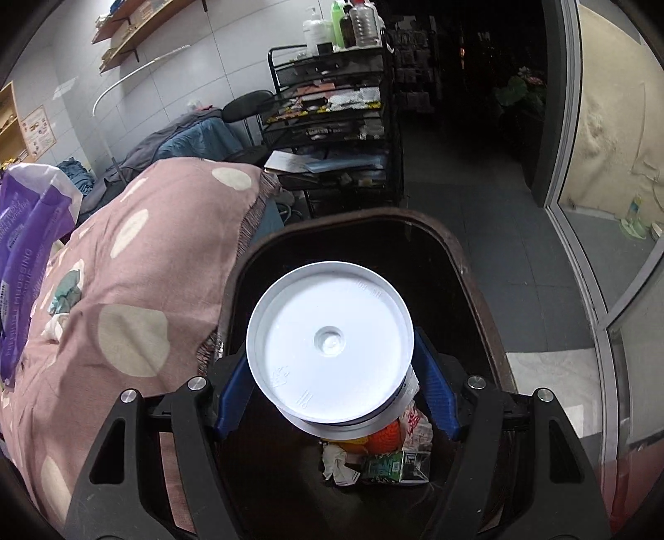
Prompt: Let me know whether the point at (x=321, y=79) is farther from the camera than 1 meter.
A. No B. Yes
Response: A.

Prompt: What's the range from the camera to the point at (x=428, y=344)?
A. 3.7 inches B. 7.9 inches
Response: A.

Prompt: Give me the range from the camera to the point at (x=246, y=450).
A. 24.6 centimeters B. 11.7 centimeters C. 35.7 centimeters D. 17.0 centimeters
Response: D.

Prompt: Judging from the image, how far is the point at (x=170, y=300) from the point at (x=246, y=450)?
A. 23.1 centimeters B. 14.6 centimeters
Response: B.

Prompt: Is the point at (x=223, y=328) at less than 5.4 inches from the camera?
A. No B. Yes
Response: A.

